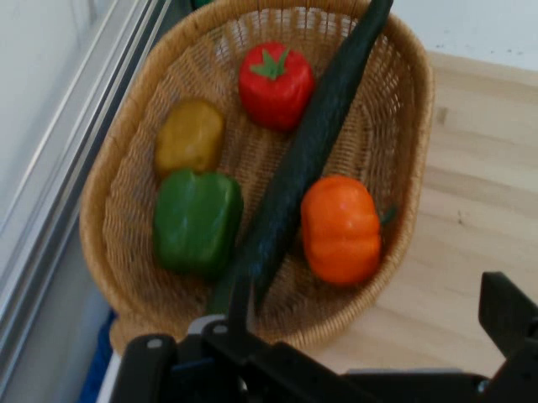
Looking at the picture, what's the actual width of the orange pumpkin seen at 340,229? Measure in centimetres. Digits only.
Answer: 6.1
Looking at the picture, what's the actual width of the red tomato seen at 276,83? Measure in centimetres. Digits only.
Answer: 6.9
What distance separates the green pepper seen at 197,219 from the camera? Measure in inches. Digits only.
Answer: 15.8
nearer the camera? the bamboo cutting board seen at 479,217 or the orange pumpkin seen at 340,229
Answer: orange pumpkin
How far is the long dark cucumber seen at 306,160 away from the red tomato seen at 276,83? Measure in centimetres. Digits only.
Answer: 8.1
